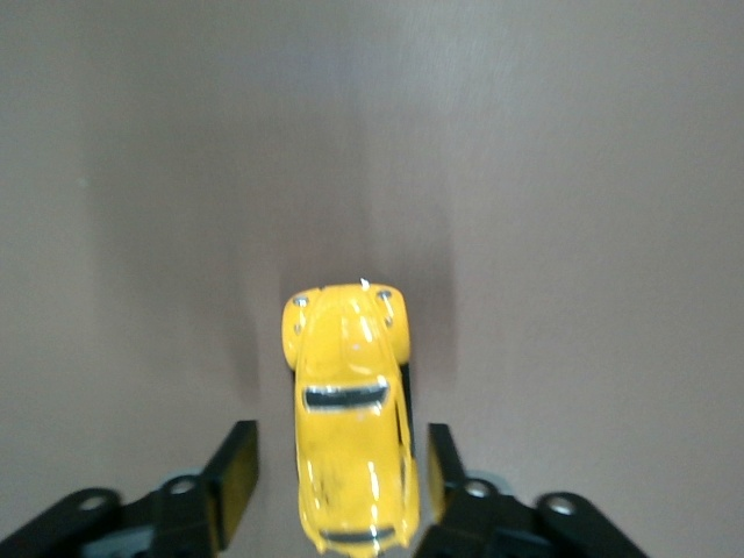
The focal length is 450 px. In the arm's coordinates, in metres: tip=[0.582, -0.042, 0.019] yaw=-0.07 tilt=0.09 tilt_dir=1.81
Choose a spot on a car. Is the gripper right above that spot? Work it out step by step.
Car: at (348, 419)
Where the gripper would land: (345, 444)
Offset right in the picture ~ 0.003 m
Offset up in the picture ~ 0.016 m
Picture right, in the arm's axes = (cos(yaw), sin(yaw)) = (cos(-0.07), sin(-0.07)) = (0.998, -0.070)
Picture up, in the arm's axes = (-sin(yaw), cos(yaw)) = (0.070, 0.998)
Move = offset right * picture right + offset up * picture up = 0.003 * (0.998, -0.070) + 0.016 * (0.070, 0.998) = (0.004, 0.016) m
New position = tip + move = (0.582, -0.042) + (0.004, 0.016) = (0.586, -0.026) m
Distance to move = sqrt(0.004**2 + 0.016**2) = 0.016 m
Lined up (within 0.02 m)? 0.016 < 0.02, so yes
